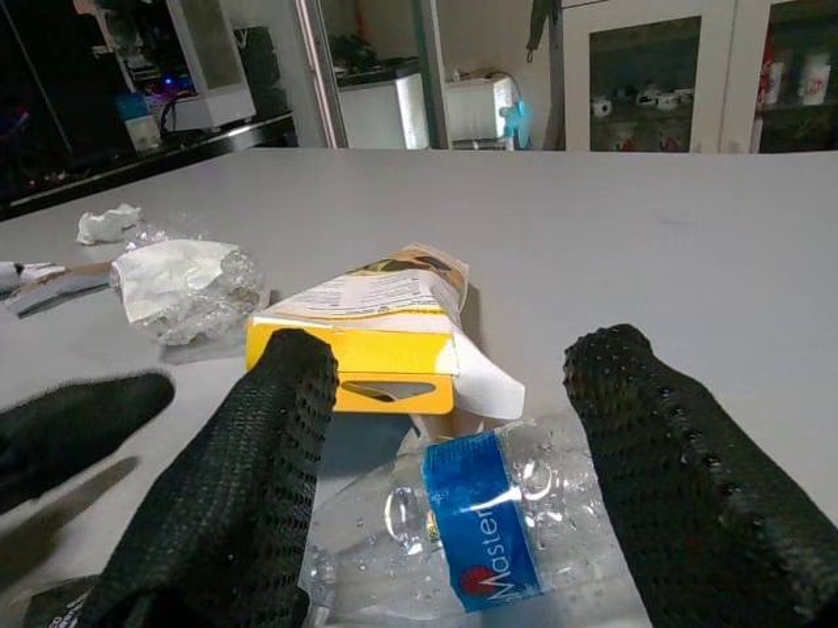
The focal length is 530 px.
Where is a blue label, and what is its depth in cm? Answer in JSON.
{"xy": [485, 522], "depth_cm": 14.5}
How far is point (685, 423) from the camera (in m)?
0.069
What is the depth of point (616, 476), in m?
0.086
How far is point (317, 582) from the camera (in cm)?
16.4
